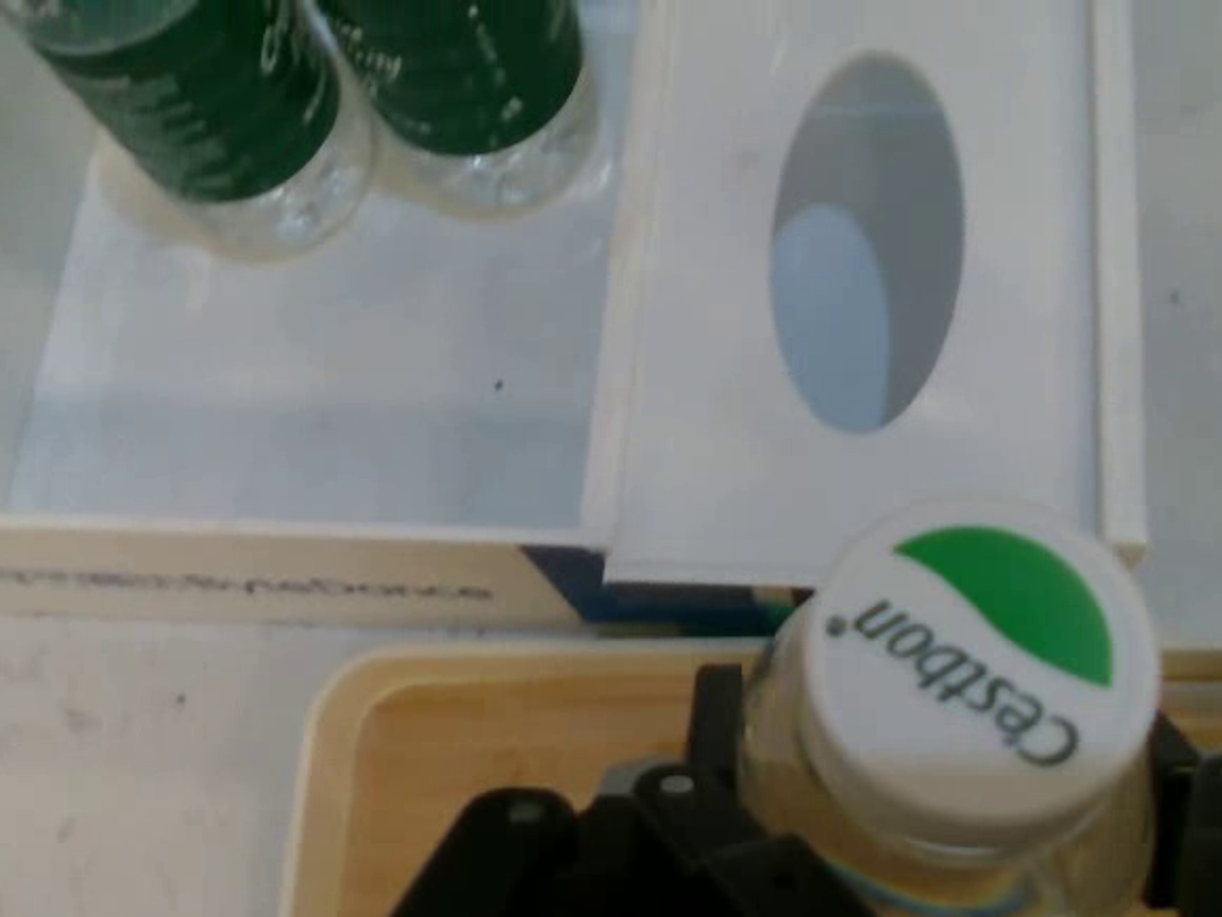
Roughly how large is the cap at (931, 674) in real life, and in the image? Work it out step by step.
True span ≈ 3.6 cm
Opposite edges: (805, 674), (1159, 674)
Span in the image = 1159 − 805 = 354 px
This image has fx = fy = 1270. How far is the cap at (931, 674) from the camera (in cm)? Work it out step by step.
Distance = focal length × true span ÷ span in the image = 1270 × 3.6 ÷ 354 = 12.9 cm
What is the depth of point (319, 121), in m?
0.34
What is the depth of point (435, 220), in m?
0.38
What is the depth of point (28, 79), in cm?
37.3
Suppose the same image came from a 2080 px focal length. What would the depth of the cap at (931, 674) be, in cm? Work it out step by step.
Distance = focal length × true span ÷ span in the image = 2080 × 3.6 ÷ 354 = 21.2 cm
